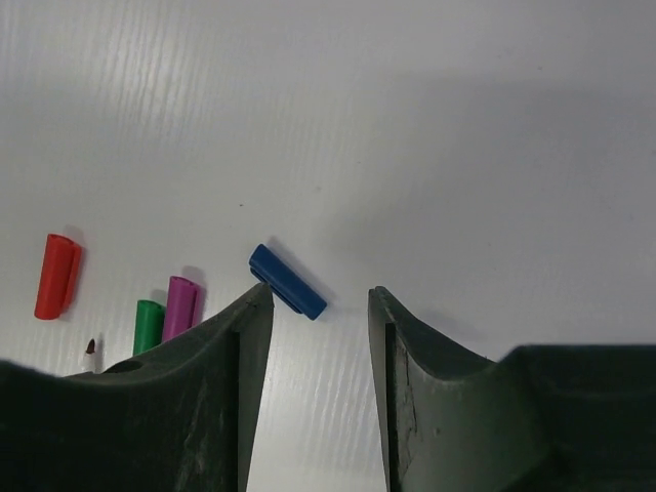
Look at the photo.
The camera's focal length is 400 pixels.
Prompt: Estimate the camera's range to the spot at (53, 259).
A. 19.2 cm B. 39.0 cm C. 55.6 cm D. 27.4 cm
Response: A.

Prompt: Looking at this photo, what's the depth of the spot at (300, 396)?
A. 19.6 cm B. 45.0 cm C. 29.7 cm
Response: A.

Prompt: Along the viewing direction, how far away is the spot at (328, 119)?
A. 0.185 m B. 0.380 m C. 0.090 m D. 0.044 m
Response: A.

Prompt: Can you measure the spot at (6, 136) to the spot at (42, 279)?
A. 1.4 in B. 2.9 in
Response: B.

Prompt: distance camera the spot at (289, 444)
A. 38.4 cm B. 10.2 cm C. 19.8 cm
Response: C.

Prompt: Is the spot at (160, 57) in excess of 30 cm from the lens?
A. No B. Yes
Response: A.

